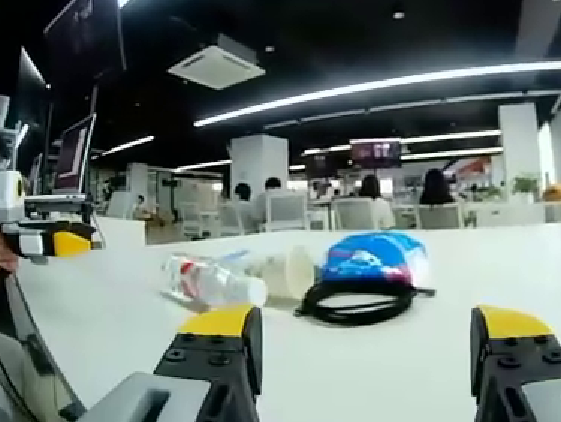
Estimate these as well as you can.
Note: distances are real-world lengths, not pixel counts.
The estimated distance from the point at <503, 337> to the point at <500, 44> is 4.54 m.
The camera is separated from the point at <159, 90> by 4.49 m.
In this photo, of the point at <500, 44> and the point at <325, 400>, the one closer to the camera is the point at <325, 400>.
From the camera's viewpoint, the farther of the point at <503, 337> and the point at <292, 160> is the point at <292, 160>.
The point at <217, 132> lies at roughly 5.57 m from the camera.
Straight-line distance, the point at <96, 133> to the point at <325, 400>: 6.64 m.
Seen from the camera, the point at <96, 133> lies at a depth of 5.44 m.
